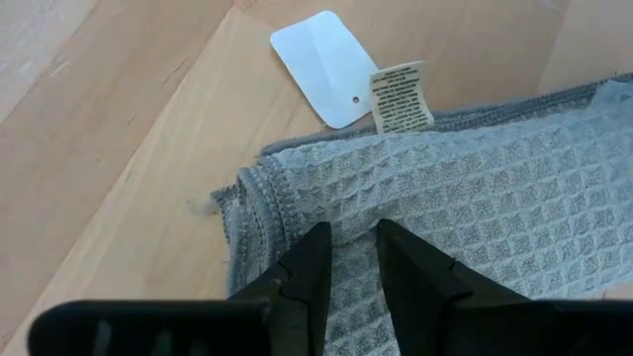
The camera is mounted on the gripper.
To touch the white tag at (321, 65), the robot must shift its gripper 0.009 meters to the left, 0.055 meters up and 0.052 meters forward.
The forward offset of the care label at (400, 97) from the gripper's fingertips along the approach axis is 0.047 meters.
To reach the care label at (400, 97), the hand has to go right.
The up/down offset of the care label at (400, 97) from the tool axis, in the gripper frame, is 0.042 meters up.
